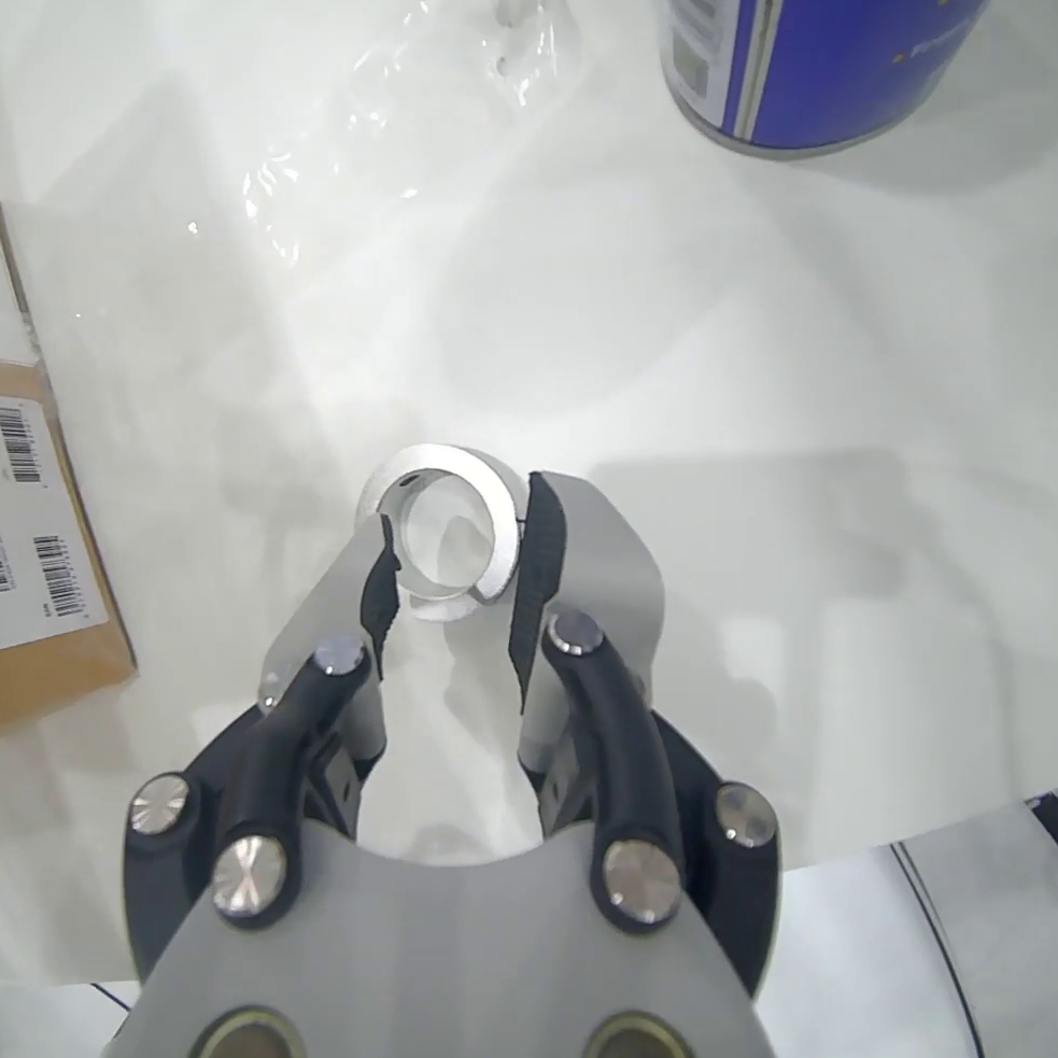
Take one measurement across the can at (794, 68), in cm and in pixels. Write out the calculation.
Physical span: about 5.6 cm
Edge pixels: (664, 68), (945, 68)
Apparent span = 945 - 664 = 281 px
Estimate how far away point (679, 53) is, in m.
0.102
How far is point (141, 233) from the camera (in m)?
0.189
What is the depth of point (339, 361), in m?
0.159
